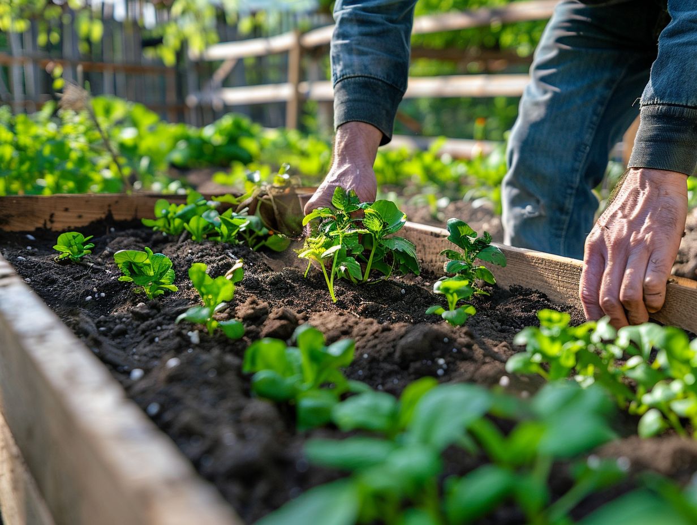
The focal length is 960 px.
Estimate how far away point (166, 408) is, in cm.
79.1
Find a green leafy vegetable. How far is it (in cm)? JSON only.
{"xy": [214, 299], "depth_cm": 92.7}
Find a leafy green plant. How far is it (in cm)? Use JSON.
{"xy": [357, 241], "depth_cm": 108.4}
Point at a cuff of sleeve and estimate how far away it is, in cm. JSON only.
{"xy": [366, 103], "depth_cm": 126.1}
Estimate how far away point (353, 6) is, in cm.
130.3
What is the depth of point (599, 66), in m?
1.47
